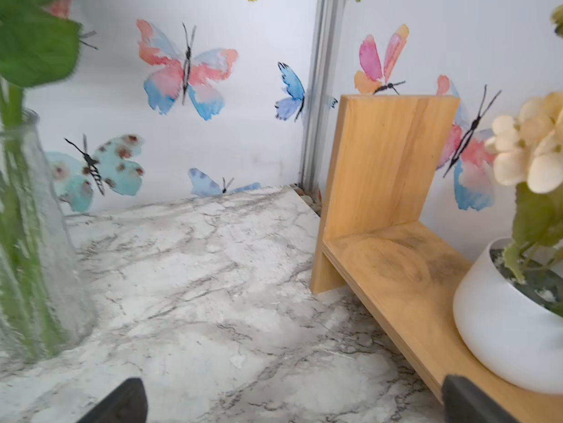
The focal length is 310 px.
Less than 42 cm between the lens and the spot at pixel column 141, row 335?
yes

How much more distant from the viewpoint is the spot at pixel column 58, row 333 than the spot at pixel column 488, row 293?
about 6.0 cm

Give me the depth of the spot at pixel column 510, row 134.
about 17.6 cm

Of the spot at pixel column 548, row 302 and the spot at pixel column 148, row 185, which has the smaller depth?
the spot at pixel column 548, row 302

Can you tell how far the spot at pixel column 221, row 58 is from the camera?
about 49.7 cm

